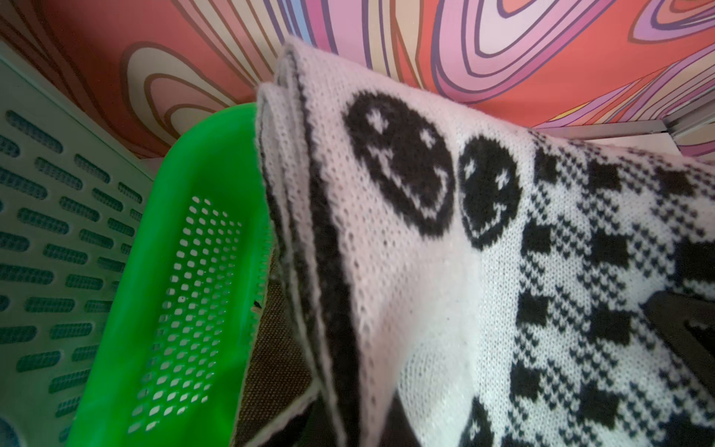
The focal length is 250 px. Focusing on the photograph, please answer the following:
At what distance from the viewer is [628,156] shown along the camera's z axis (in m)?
0.178

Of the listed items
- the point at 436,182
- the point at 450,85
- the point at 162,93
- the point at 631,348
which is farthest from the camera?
the point at 450,85

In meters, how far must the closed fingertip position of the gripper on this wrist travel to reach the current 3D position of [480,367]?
0.116

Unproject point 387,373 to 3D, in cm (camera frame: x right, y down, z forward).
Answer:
(0.8, 4.0, 6.9)

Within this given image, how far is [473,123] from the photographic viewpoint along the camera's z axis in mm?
159

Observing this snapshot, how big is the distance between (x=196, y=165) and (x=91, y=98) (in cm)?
13.8

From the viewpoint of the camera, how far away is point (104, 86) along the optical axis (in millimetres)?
205

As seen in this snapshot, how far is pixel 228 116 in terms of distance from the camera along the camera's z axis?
0.590ft

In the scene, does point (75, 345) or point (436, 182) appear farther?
point (75, 345)

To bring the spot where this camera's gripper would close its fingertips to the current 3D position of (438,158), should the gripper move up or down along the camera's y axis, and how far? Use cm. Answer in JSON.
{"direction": "up", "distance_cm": 7.9}

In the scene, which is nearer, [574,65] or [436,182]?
[436,182]

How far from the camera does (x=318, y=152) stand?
0.261 feet

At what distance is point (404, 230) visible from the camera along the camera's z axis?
9.4cm

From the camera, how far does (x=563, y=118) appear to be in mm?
383

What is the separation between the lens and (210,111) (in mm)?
246

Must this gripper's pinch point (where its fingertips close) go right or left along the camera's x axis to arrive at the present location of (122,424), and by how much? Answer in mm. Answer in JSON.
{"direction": "left", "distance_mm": 119}

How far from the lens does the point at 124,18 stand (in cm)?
16.9

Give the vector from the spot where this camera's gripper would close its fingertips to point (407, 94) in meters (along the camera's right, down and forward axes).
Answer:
(0.024, -0.109, 0.028)

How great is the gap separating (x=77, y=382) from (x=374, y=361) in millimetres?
185

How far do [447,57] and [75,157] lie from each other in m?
0.293

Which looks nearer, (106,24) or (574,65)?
(106,24)

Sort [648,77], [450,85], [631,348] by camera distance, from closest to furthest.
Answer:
[631,348] < [450,85] < [648,77]

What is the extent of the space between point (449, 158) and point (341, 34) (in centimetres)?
14.8

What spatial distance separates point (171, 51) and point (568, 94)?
452mm

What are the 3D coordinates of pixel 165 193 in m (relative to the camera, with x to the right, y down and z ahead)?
(-0.120, -0.015, 0.155)

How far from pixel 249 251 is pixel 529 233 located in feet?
0.769

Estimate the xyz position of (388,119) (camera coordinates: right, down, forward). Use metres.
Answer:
(0.013, -0.040, 0.105)
